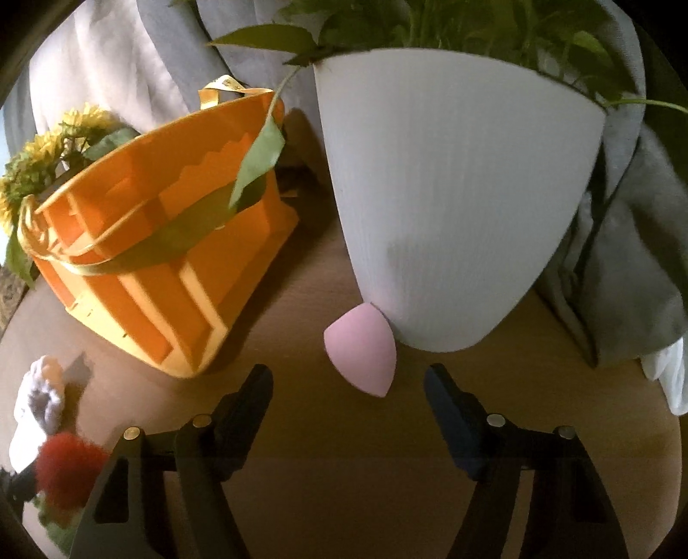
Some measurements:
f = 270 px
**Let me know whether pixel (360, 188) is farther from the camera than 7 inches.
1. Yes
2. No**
2.

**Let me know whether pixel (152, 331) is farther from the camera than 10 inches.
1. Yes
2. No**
2.

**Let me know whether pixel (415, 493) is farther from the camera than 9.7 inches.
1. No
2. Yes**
1.

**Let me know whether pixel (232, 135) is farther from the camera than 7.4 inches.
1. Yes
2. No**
2.

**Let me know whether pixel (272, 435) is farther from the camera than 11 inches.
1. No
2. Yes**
1.

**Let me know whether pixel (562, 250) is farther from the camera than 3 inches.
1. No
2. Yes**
2.

